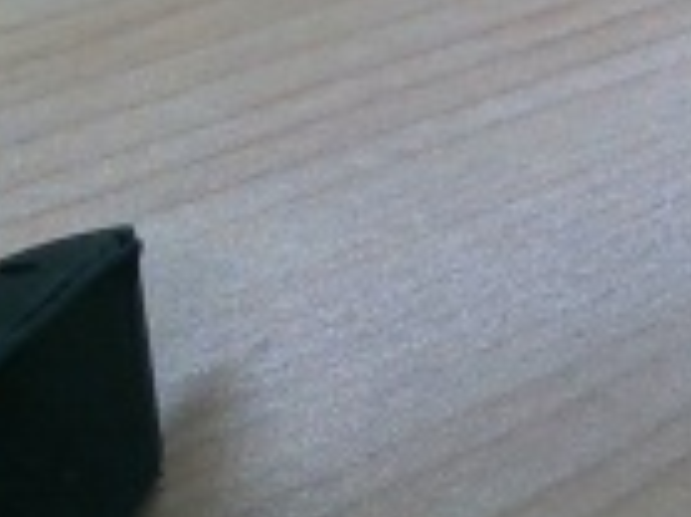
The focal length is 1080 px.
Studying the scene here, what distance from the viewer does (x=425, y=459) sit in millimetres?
102

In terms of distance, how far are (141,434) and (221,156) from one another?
0.035 m

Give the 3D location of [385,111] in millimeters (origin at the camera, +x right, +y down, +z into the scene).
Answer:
(5, -16, 119)

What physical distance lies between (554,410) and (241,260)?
35 millimetres

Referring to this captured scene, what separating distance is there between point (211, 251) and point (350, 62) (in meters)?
0.027

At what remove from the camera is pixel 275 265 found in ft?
0.370

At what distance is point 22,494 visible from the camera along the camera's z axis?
0.075m

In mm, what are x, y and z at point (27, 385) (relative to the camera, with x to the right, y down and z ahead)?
(-21, 8, 76)

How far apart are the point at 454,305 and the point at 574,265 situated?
13 millimetres

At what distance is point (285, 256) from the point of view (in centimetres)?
11.3

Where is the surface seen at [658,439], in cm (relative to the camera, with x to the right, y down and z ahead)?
(3.0, 1.7, 10.0)

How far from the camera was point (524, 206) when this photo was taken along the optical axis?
112mm

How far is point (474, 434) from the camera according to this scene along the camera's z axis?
10.2 centimetres

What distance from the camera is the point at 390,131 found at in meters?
0.118

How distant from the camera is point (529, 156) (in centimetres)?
11.5

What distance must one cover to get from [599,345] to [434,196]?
0.077 feet

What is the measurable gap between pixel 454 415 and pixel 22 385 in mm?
43

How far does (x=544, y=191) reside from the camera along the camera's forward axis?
11.3cm
